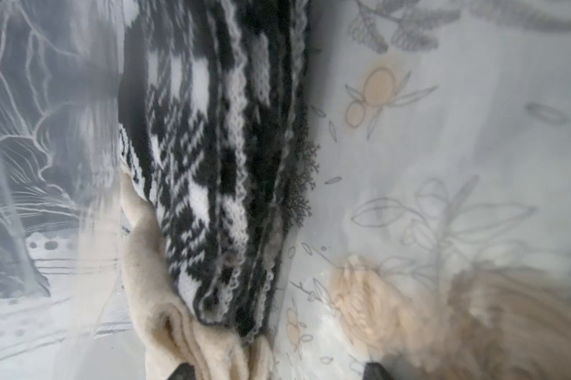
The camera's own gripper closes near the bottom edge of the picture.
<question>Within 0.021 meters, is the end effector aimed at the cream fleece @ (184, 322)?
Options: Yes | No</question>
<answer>No</answer>
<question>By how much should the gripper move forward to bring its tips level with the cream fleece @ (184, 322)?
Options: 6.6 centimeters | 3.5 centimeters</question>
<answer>3.5 centimeters</answer>
